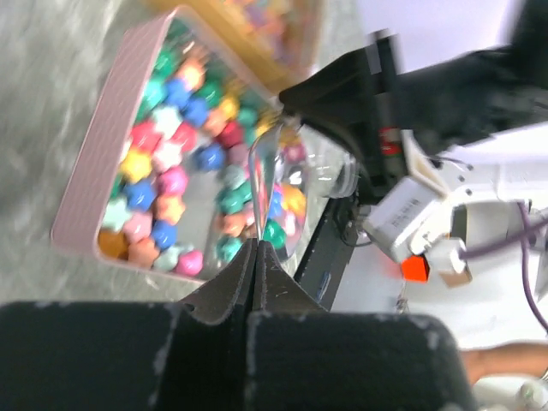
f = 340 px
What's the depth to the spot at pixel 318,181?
50.0 cm
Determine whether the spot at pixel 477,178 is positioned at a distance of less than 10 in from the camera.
no
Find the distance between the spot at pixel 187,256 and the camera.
26.2 cm
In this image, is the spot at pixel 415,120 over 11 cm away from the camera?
yes
